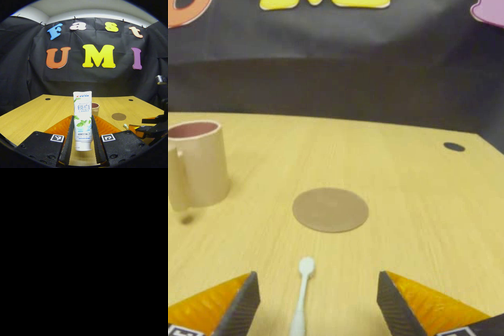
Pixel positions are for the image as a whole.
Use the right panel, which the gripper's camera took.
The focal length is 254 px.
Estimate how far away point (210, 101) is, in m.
0.72
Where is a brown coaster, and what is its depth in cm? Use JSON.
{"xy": [330, 209], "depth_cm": 29.6}
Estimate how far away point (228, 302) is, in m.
0.11
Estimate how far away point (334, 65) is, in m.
0.62
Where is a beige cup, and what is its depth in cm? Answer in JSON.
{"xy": [195, 162], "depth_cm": 25.6}
